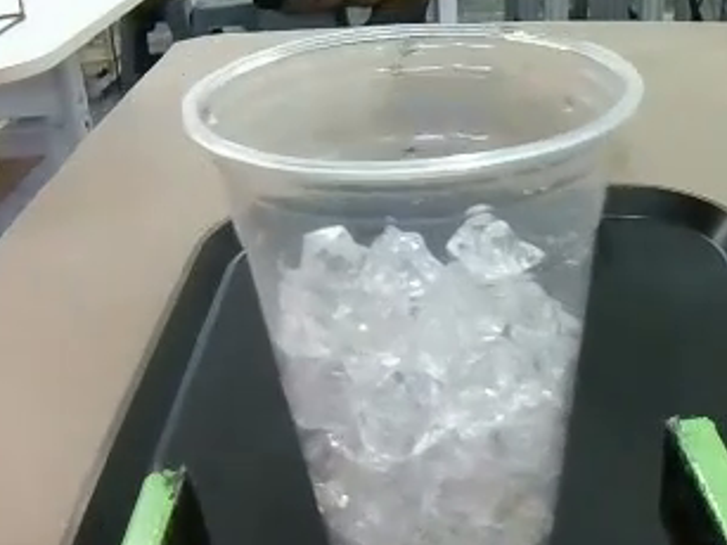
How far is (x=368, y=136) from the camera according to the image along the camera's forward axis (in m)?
0.197

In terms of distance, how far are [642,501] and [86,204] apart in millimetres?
354

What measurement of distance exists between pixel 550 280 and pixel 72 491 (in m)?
0.203

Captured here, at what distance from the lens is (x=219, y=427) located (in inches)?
12.20

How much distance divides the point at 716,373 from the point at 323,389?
0.203 m

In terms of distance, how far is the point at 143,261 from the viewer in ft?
1.391

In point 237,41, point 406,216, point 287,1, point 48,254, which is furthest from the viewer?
point 287,1

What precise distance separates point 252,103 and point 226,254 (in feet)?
0.766

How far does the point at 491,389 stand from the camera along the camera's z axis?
171 mm

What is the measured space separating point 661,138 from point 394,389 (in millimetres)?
406

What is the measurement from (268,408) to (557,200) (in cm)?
19.3

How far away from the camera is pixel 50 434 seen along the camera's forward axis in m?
0.312

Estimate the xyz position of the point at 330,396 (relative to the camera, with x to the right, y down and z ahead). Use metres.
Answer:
(-0.007, 0.026, 0.178)

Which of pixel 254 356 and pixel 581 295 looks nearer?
pixel 581 295

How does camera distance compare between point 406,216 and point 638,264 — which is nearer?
point 406,216

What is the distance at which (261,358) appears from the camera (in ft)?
1.136

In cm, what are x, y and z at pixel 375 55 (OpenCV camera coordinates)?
(0.3, -5.3, 20.3)

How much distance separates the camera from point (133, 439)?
29.3cm

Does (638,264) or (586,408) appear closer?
(586,408)

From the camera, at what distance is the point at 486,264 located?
153 millimetres

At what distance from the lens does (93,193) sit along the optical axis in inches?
19.64

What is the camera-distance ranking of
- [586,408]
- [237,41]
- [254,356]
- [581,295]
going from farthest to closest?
[237,41] > [254,356] > [586,408] > [581,295]

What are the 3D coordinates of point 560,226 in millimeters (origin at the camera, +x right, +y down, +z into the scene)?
(36, -8, 155)
